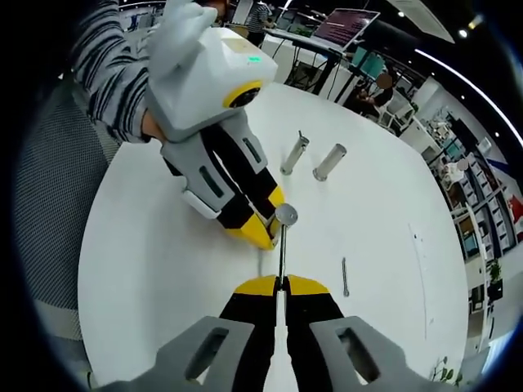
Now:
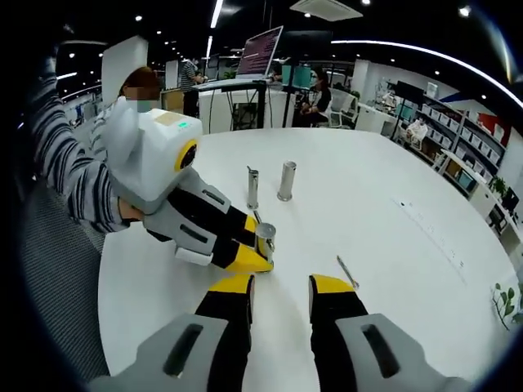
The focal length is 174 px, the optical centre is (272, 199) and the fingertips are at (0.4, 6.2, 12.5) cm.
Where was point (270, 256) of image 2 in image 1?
[278, 237]
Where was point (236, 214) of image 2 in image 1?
[267, 179]
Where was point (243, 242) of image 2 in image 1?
[259, 211]
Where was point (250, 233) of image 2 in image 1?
[270, 206]
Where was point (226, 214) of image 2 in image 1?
[256, 174]
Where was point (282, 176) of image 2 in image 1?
[328, 156]
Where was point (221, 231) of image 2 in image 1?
[242, 191]
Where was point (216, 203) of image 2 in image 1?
[252, 159]
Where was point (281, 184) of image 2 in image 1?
[322, 162]
